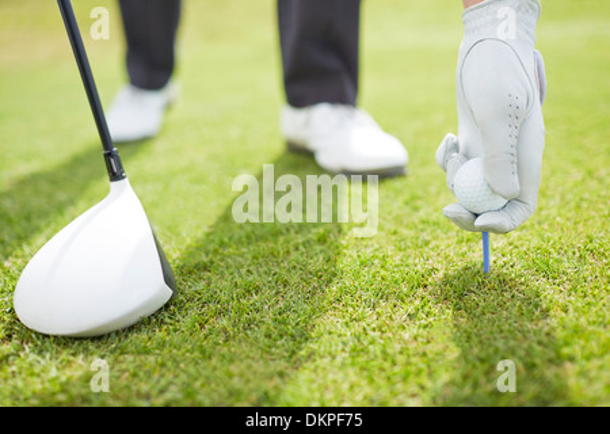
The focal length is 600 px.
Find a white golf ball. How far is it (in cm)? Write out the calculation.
Position in the image: (475, 189)
Edges: (461, 166), (490, 210)
Apparent span = √((490 - 461)² + (210 - 166)²) = 53 px
True span ≈ 4.1 cm
Depth = focal length · true span / apparent span = 600 · 4.1 / 53 = 46.4 cm
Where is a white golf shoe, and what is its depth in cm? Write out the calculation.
Position in the image: (343, 140)
Edges: (281, 117), (407, 162)
Apparent span = √((407 - 281)² + (162 - 117)²) = 134 px
True span ≈ 18.2 cm
Depth = focal length · true span / apparent span = 600 · 18.2 / 134 = 81.5 cm
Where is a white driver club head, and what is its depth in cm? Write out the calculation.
Position in the image: (96, 271)
Edges: (27, 326), (151, 228)
Apparent span = √((151 - 27)² + (326 - 228)²) = 158 px
True span ≈ 12.5 cm
Depth = focal length · true span / apparent span = 600 · 12.5 / 158 = 47.5 cm
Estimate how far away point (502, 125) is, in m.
0.44
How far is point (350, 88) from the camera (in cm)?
86.3
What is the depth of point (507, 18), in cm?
44.9
